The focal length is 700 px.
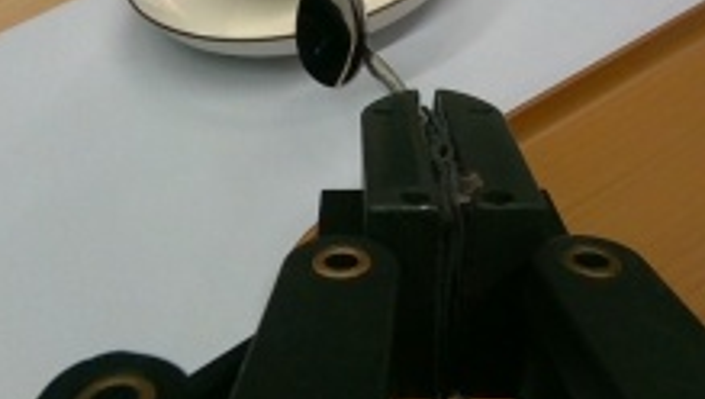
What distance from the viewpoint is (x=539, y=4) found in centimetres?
31.1

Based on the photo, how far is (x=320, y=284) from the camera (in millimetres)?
72

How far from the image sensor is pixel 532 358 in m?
0.081

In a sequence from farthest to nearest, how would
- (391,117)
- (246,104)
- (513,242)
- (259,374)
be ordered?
(246,104) > (391,117) > (513,242) > (259,374)

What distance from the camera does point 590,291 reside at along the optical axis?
7.1cm

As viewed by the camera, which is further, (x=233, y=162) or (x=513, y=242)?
(x=233, y=162)

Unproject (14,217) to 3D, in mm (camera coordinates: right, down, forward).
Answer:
(-142, 7, 297)

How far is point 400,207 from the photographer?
82mm

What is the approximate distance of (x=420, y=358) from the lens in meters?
0.087

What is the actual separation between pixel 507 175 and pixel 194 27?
0.864ft

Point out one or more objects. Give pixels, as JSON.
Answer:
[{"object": "shiny spoon bowl", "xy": [333, 30]}]

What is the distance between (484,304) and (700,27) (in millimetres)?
241

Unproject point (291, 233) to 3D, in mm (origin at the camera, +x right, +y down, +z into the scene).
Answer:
(-23, 12, 263)

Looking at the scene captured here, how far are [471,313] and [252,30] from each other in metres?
0.261

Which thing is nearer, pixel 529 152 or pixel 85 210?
pixel 529 152

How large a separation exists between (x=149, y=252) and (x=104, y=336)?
3.5cm

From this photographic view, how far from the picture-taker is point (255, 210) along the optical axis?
0.895 ft

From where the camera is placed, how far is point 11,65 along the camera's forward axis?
1.190ft
